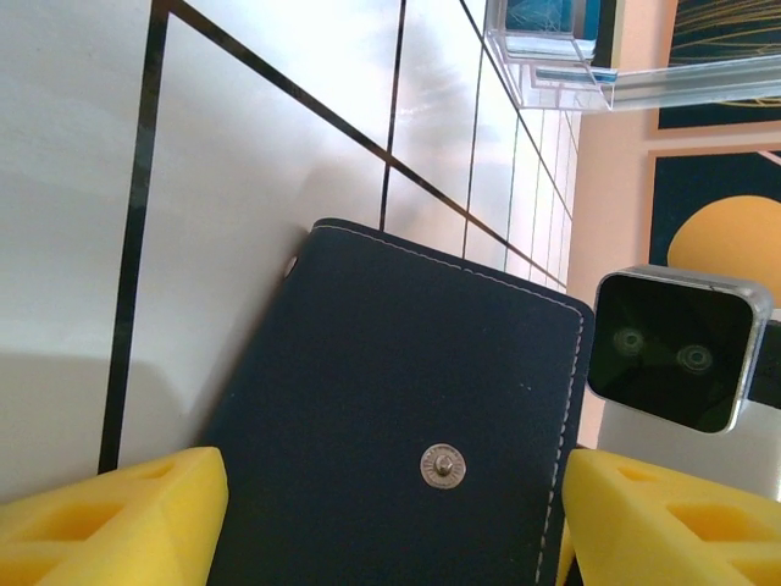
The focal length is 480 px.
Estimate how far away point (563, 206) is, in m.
0.613
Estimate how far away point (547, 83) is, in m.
0.324
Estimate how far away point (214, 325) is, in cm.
11.1
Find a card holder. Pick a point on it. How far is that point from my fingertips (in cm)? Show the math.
Where the fingertips would meet: pixel (395, 471), depth ≈ 9.4 cm
Card holder: pixel (403, 368), depth ≈ 10.7 cm
Forward = object depth − fingertip depth = 10.7 − 9.4 = 1.3 cm
Right of the fingertips ≈ 0.2 cm
Down from the fingertips ≈ -1.8 cm
Straight-line distance = √(forward² + right² + down²) = √(1.3² + 0.2² + (-1.8)²) = 2.2 cm
